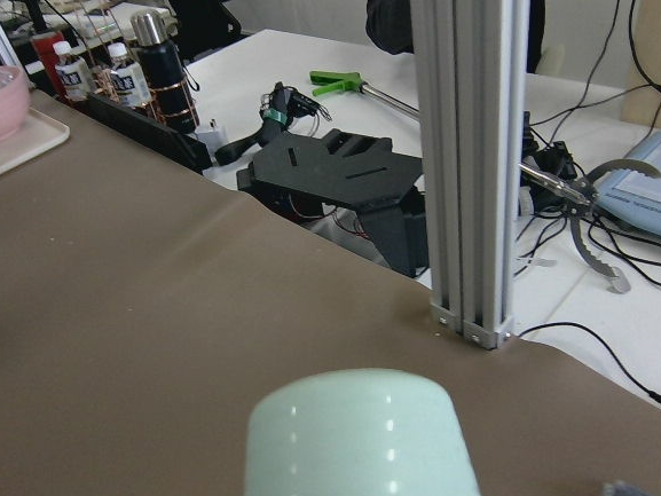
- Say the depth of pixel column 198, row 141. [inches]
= 38.2
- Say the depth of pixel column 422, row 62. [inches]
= 13.5
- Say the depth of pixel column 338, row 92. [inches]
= 45.6
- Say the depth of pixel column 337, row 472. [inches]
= 4.2
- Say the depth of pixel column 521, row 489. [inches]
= 14.7
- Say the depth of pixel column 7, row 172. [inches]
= 35.8
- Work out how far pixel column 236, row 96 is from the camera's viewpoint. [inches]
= 48.7
